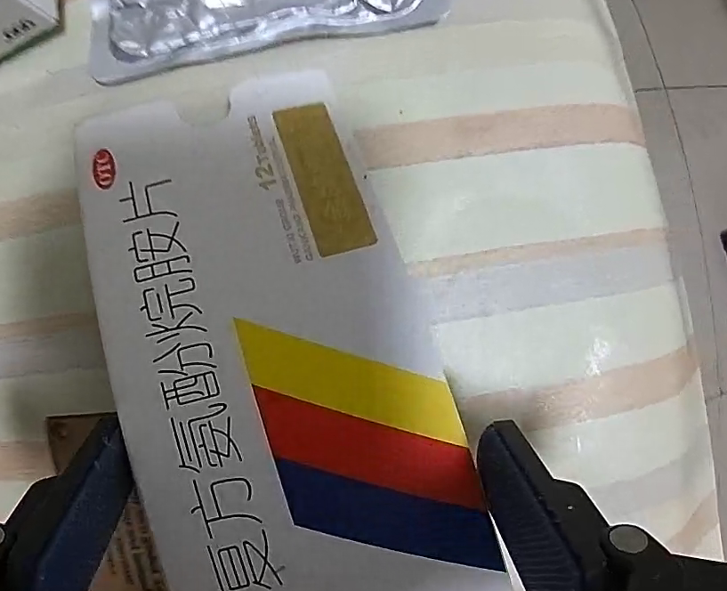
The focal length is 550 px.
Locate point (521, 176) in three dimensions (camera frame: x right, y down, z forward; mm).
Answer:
(42, -31, 139)

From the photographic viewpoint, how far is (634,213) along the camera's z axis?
142 millimetres

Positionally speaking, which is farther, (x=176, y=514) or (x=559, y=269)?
(x=559, y=269)

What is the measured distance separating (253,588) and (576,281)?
10.8cm

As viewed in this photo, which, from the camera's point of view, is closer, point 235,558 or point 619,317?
point 235,558

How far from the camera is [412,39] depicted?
13.9 cm

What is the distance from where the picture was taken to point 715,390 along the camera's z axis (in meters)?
0.871

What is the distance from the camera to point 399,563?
0.101 metres

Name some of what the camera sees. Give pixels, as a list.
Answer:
- white medicine box (275,381)

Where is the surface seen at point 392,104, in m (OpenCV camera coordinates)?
(0.008, -0.050, 0.138)

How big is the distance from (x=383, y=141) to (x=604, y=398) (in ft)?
0.299

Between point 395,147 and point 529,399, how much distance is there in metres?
0.073

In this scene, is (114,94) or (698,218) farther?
(698,218)

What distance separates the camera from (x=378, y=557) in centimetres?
10.0

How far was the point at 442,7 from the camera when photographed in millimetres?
139

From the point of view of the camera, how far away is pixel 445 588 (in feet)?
0.336

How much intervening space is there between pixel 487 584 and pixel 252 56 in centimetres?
14.4

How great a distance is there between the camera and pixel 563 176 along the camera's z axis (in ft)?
0.460
